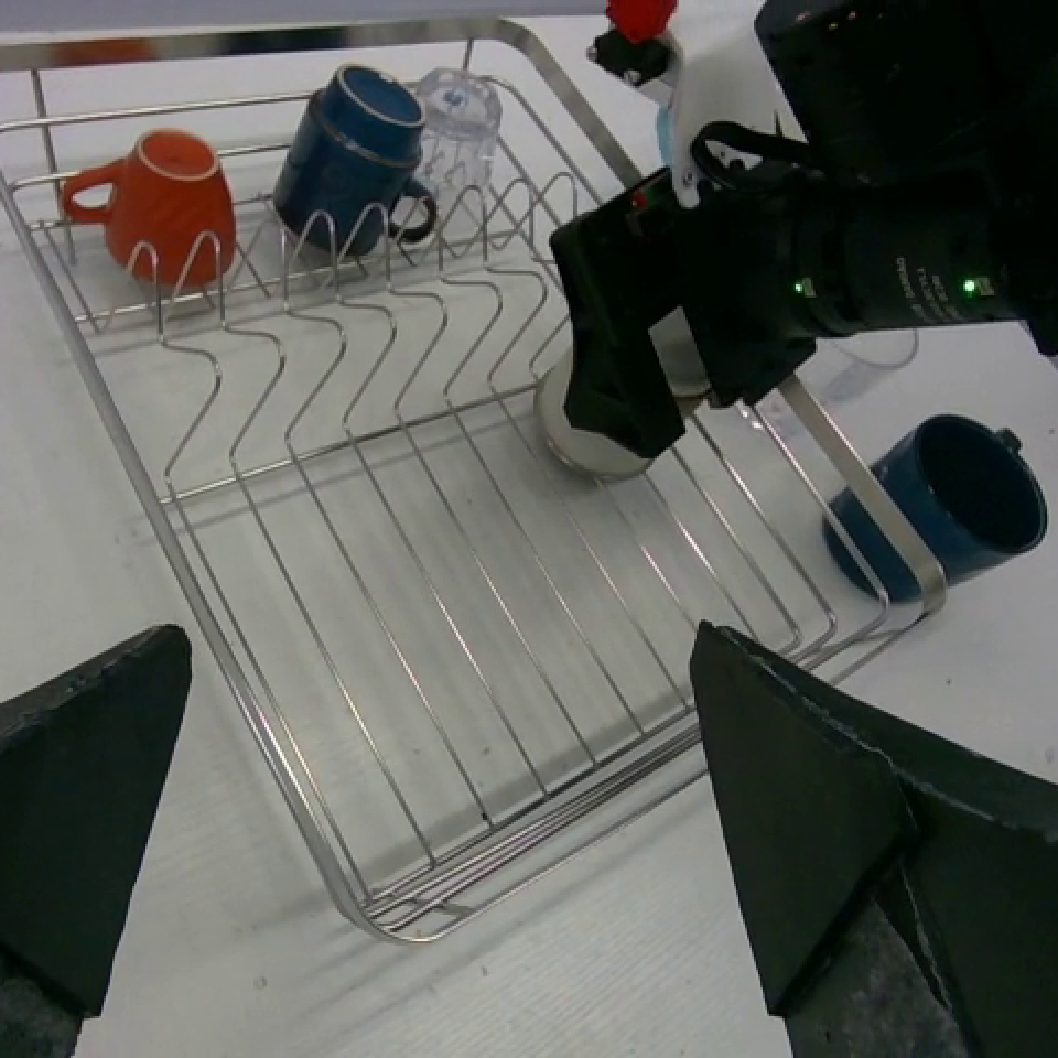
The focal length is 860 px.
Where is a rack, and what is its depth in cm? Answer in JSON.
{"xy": [448, 622], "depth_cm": 42.7}
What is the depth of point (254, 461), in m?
0.433
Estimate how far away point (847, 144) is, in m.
0.240
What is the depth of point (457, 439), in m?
0.479
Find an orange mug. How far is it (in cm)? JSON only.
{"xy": [168, 192], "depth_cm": 39.9}
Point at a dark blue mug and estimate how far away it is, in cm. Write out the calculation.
Position in the image: (355, 155)
Edge pixels: (338, 252), (399, 84)
Size in pixels = √((399 - 338)² + (252 - 84)²) = 179 px
Real size ≈ 9.1 cm
Depth = focal length × real size / size in pixels = 860 × 9.1 / 179 = 43.7 cm
